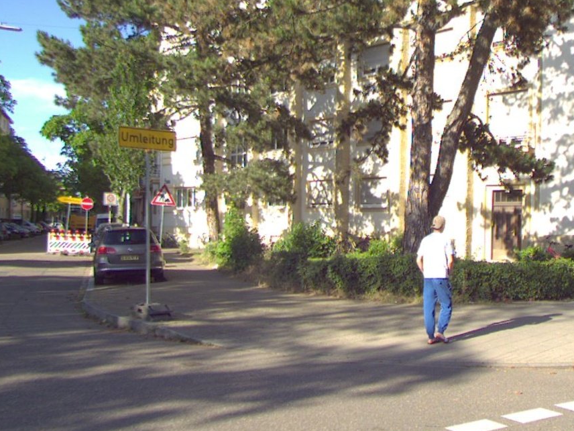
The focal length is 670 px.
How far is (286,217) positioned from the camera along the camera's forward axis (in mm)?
36998

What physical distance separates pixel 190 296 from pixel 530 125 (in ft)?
57.5

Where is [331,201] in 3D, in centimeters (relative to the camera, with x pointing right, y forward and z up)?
(237, 3456, 72)

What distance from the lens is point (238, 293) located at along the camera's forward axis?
531 inches

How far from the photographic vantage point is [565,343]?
8710mm

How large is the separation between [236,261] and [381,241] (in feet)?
26.2

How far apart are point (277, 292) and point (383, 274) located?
2270 mm

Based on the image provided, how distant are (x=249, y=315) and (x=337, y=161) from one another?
23109 millimetres

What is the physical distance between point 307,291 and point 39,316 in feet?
18.0

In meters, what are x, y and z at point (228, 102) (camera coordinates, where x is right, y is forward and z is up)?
(-2.19, 26.11, 4.20)

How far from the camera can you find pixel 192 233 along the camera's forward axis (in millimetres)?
43262

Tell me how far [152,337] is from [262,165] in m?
20.8

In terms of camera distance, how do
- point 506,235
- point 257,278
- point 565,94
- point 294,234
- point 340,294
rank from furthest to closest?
point 294,234 > point 506,235 > point 565,94 > point 257,278 > point 340,294

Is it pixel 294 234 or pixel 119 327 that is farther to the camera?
pixel 294 234

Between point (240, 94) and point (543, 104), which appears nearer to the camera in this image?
point (543, 104)

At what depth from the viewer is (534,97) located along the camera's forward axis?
25873 millimetres

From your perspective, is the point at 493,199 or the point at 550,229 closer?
the point at 550,229

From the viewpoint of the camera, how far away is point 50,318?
11.1 m

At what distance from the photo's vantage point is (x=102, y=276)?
750 inches

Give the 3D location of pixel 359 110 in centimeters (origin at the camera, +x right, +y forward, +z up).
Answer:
(203, 1856, 282)

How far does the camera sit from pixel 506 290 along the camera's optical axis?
13381 millimetres

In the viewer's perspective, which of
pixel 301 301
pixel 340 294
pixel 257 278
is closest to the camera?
pixel 301 301

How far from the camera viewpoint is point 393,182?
30630 mm
